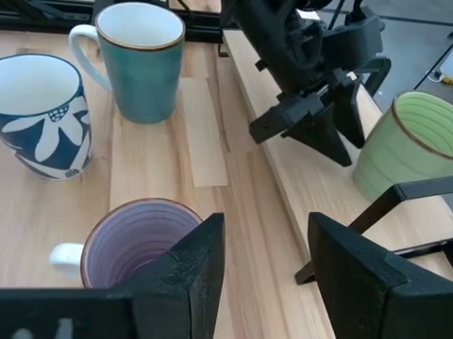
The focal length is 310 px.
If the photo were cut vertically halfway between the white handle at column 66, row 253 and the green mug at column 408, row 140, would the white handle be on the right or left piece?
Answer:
left
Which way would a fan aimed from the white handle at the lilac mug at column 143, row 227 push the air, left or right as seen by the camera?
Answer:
right
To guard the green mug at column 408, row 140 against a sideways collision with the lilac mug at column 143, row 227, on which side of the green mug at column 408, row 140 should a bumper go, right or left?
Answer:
left
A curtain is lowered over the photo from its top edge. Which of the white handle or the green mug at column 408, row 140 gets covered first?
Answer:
the green mug
